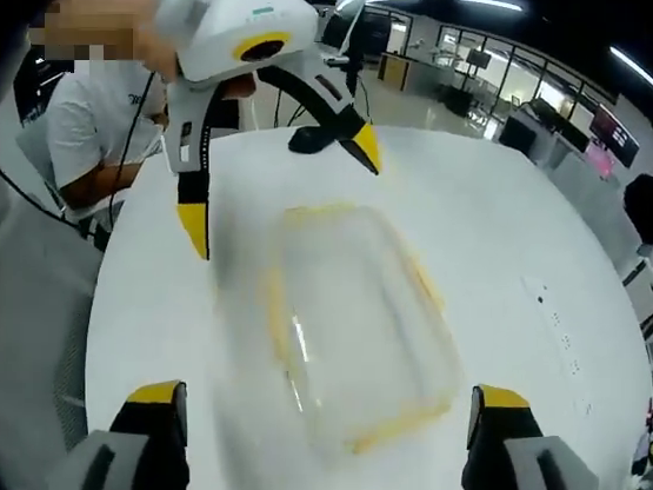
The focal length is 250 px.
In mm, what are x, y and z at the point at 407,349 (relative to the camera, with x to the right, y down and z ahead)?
(77, 97, 210)

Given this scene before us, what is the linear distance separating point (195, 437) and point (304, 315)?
15.5cm

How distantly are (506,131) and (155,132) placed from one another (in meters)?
4.116

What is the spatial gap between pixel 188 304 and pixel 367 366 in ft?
0.605

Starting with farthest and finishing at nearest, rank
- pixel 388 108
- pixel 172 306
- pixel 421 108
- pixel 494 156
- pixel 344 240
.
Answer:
1. pixel 421 108
2. pixel 388 108
3. pixel 494 156
4. pixel 344 240
5. pixel 172 306

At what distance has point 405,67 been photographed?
3309 millimetres

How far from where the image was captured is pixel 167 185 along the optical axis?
1.130 ft

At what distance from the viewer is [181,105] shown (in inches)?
4.84

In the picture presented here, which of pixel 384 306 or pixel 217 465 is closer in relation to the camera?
pixel 217 465

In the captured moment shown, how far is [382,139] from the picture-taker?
49.2cm

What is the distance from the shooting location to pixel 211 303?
0.730ft

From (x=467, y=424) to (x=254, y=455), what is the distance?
0.192m

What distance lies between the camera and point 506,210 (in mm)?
387

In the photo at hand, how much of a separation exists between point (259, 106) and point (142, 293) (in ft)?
9.682

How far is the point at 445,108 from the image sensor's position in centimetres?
357.4

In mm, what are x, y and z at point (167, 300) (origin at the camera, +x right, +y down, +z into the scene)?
(-168, 56, 218)

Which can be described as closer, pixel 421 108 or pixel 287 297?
pixel 287 297

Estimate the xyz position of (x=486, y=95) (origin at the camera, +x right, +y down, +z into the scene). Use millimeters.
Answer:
(3125, -3023, 3481)

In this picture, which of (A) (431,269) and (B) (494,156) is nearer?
(A) (431,269)

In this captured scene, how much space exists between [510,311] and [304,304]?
0.839 ft

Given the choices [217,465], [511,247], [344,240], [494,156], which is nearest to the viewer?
[217,465]

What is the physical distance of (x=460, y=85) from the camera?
3.611 m

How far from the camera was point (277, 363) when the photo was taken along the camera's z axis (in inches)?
7.59
